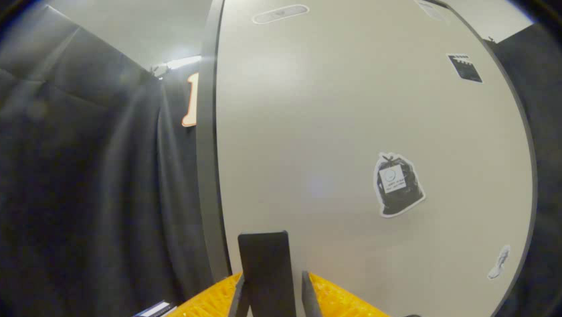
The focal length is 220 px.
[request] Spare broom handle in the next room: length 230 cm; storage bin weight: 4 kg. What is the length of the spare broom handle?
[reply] 230 cm
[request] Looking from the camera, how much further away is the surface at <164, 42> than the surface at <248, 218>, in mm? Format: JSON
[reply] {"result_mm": 1327}
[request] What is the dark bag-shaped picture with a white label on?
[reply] On the pale panel
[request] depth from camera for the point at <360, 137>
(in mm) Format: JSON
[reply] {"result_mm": 149}
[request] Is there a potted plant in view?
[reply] No, there is no potted plant in view.
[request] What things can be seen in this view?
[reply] Pale panel, stickers, dark curtains, gripper with yellow parts
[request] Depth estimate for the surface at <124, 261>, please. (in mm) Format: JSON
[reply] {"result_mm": 501}
